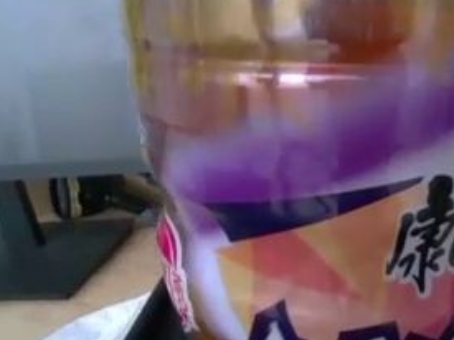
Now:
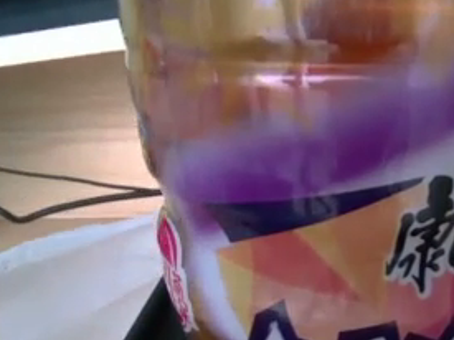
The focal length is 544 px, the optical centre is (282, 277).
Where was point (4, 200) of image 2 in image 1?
hidden
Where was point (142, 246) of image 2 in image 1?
hidden
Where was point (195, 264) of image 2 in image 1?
on the gripper
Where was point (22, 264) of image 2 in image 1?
hidden
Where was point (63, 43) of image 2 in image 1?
hidden
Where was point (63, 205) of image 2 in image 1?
hidden
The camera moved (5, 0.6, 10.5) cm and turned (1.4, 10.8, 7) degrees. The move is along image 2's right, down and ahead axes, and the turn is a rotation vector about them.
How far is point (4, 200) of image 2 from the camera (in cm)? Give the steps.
In image 1: hidden, so can't triangulate
Depth by eye: about 51.3 cm
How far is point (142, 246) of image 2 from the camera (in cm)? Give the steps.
In image 1: hidden, so can't triangulate
Depth by eye: about 24.7 cm
